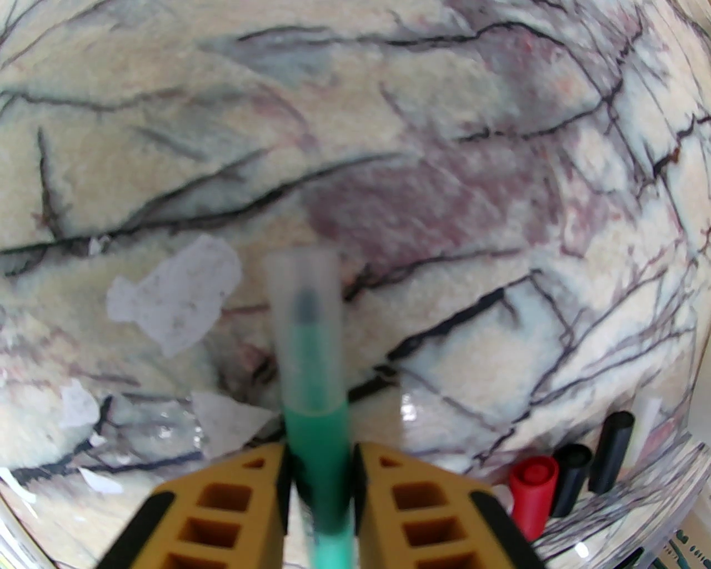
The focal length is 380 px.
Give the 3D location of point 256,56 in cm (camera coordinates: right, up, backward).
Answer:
(-1.6, 5.1, -7.5)

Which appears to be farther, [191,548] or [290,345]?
[290,345]

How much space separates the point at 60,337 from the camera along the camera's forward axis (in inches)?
3.16

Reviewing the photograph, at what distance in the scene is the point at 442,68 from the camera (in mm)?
80

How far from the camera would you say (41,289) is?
7.8 cm

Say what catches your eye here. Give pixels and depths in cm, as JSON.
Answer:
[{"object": "green pen", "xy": [316, 444], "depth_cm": 7.8}]

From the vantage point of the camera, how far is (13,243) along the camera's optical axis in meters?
0.07

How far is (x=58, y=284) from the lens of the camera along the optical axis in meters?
0.08

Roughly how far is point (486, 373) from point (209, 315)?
75mm

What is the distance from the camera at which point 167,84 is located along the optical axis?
74 millimetres

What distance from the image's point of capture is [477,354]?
93 millimetres

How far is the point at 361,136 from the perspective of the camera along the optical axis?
0.265ft

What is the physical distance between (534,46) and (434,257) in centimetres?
7.5

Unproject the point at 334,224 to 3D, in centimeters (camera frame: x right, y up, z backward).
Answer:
(0.2, 1.1, -8.3)

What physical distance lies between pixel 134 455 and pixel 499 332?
0.11 m

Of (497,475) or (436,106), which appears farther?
(497,475)

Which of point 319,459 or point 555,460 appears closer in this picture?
point 319,459

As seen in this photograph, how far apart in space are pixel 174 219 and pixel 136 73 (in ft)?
0.13
